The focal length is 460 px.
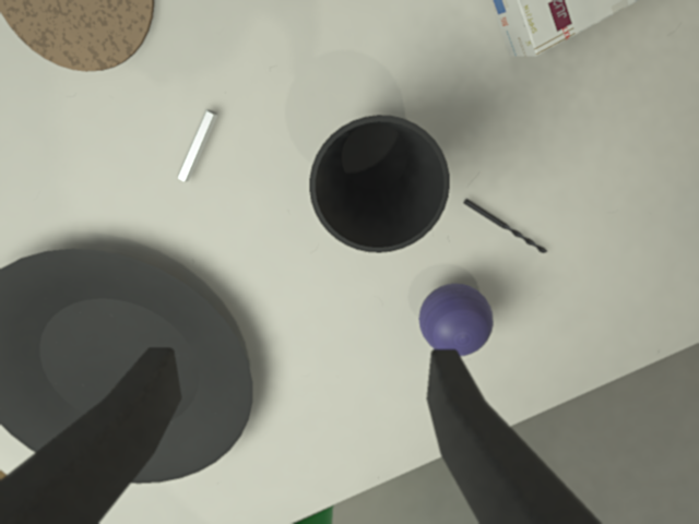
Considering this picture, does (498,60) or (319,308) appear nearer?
(498,60)

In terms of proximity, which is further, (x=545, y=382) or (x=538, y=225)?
(x=545, y=382)

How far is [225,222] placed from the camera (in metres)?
0.326

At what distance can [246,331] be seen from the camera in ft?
1.191

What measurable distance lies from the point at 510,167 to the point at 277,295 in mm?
190

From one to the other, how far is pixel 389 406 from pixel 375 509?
0.434m

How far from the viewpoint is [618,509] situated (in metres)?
0.531

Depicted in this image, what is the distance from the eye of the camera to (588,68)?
28.1cm

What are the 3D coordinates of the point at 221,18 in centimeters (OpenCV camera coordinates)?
(-7.7, -14.6, 27.4)

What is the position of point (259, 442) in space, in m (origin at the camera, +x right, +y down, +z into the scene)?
(-0.081, 0.162, 0.410)

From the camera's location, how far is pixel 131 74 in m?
0.288

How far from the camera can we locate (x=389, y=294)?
34.7 cm

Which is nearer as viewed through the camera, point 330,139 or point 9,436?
point 330,139

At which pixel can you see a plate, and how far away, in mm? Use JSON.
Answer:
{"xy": [98, 335], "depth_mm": 363}

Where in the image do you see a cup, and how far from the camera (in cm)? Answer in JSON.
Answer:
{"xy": [379, 183], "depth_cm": 30.9}

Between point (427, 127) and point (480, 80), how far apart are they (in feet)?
0.137

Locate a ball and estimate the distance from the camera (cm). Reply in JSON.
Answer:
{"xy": [455, 319], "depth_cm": 30.0}

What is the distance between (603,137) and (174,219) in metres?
0.295

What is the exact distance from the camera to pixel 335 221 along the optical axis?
249 millimetres

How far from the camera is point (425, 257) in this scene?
1.096 feet
